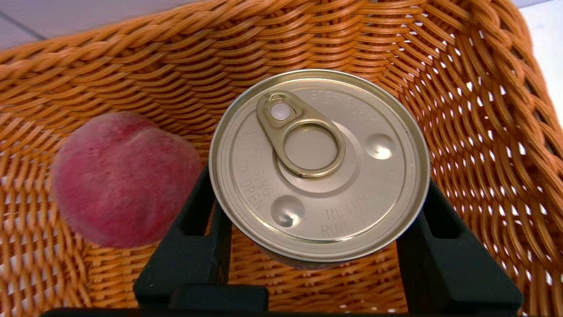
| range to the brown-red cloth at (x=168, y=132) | not visible |
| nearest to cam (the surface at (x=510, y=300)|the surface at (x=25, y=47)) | the surface at (x=510, y=300) |
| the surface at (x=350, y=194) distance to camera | 0.084 meters |
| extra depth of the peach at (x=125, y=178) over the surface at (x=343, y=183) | 0.048 meters |
